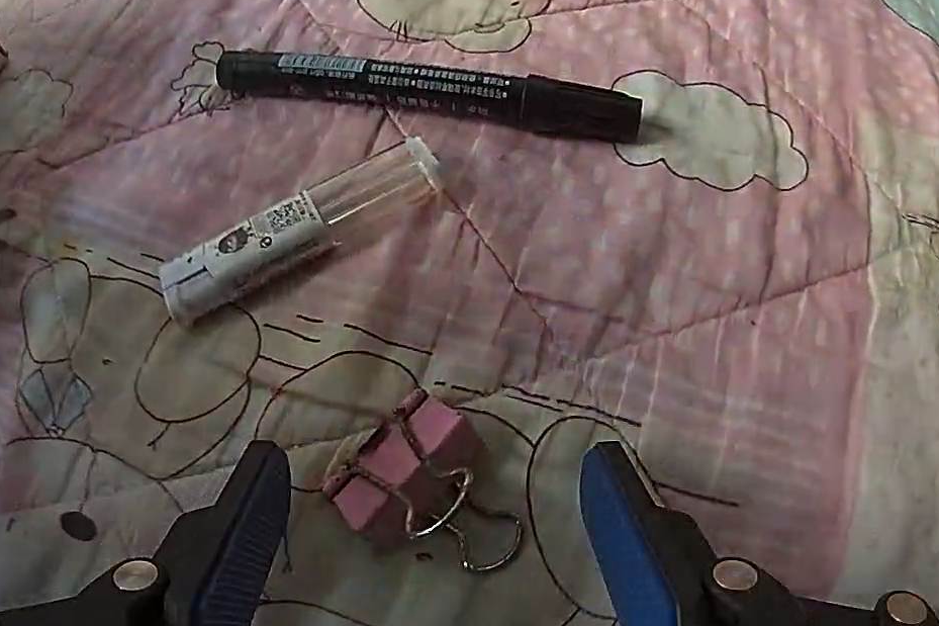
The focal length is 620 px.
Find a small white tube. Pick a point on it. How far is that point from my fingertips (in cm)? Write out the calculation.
Where the fingertips would meet: at (438, 464), depth ≈ 12.9 cm
Small white tube: at (346, 211), depth ≈ 16.1 cm
Ahead = object depth − fingertip depth = 16.1 − 12.9 = 3.2 cm
Right of the fingertips ≈ -2.4 cm
Down from the fingertips ≈ -5.8 cm
Straight-line distance = √(ahead² + right² + down²) = √(3.2² + (-2.4)² + (-5.8)²) = 7.0 cm
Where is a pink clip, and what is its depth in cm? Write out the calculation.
Position in the image: (391, 494)
Edges: (355, 530), (466, 420)
Apparent size = √((466 − 355)² + (530 − 420)²) = 156 px
True size ≈ 3.2 cm
Distance = focal length × true size ÷ apparent size = 620 × 3.2 ÷ 156 = 12.7 cm
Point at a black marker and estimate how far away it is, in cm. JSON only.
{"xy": [548, 106], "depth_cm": 16.5}
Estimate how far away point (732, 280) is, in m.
0.144
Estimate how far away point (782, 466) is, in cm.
12.2
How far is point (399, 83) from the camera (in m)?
0.173
